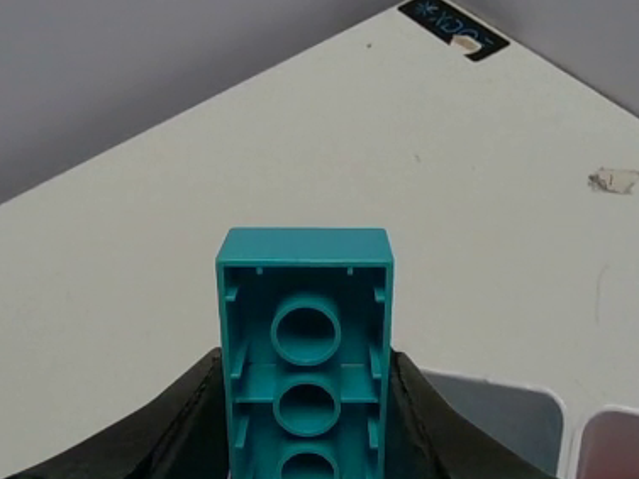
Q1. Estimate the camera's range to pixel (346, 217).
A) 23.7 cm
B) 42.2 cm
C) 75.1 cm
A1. B

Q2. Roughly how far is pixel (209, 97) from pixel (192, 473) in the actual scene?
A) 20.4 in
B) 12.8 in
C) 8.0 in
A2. A

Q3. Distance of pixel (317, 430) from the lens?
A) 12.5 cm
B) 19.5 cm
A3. A

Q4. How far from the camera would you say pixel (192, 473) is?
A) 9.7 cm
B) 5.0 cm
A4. A

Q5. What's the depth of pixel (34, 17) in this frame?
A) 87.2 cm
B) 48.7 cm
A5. B

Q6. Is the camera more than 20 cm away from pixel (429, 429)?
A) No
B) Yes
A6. A

